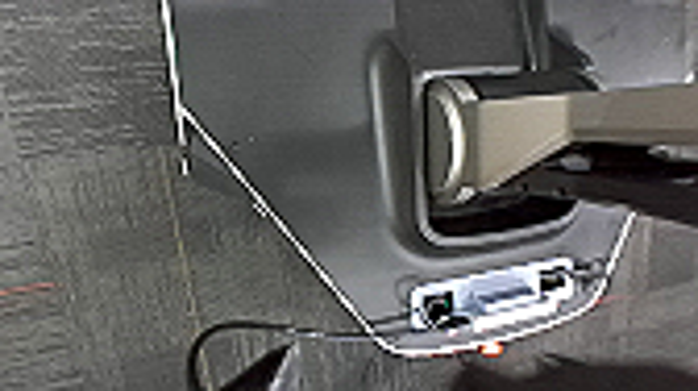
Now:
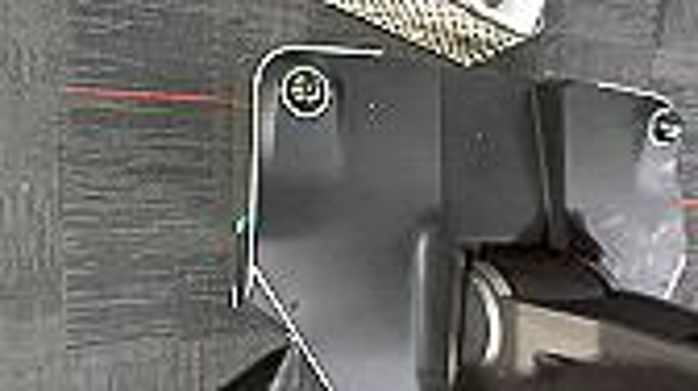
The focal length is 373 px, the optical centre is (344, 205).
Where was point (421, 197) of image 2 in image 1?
[369, 16]
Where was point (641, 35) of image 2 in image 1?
out of view
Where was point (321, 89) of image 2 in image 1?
out of view
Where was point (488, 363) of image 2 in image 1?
[453, 182]
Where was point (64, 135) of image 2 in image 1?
out of view
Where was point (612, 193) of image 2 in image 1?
[604, 3]
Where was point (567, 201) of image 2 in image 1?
[549, 17]
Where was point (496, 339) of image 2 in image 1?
[459, 154]
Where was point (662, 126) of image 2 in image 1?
out of view
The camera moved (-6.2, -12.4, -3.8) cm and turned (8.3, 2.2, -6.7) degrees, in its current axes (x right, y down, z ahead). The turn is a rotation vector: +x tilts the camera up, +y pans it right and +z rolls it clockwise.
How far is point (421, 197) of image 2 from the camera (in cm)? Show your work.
In image 1: (369, 16)
Lens distortion: small
Without the rotation = (369, 16) rotated by (-8.3, -2.2, 6.7) degrees = (371, 83)
Parallax in y = 83 - 197 = -114 px
Pixels from centre = 83 - 205 = -122 px
Depth = (focal length × move down - pixels from centre × move ahead) / parallax = (373 × (-12.4) - (-122) × (-3.8)) / (-114) = (-4625.2 - 463.6) / (-114) = -5088.8 / (-114) = 44.6 cm
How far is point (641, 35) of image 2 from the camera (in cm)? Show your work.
In image 1: out of view, so can't triangulate
Depth ≈ 90.3 cm
